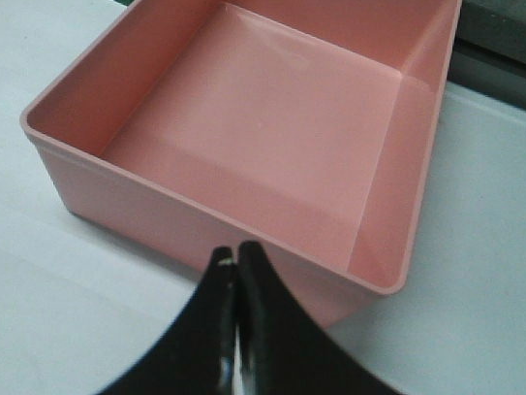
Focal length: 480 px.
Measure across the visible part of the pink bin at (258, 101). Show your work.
True span ≈ 23.6 cm
Edge pixels: (106, 32), (425, 174)
Span in pixels = √((425 − 106)² + (174 − 32)²) = 349 px
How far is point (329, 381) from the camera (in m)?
0.062
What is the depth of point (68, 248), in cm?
34.2
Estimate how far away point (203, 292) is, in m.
0.089
